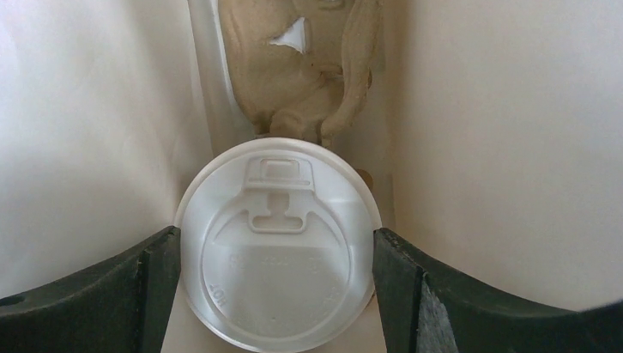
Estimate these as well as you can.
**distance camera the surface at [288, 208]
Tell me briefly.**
Around 138mm.

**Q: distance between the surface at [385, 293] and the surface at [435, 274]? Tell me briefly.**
Looks like 34mm.

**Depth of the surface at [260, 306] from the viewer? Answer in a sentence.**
The surface at [260, 306] sits about 150mm away.

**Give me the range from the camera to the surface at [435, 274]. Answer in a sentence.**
The surface at [435, 274] sits about 95mm away.

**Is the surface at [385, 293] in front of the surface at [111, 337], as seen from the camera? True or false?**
false

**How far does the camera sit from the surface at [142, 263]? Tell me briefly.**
104mm from the camera.

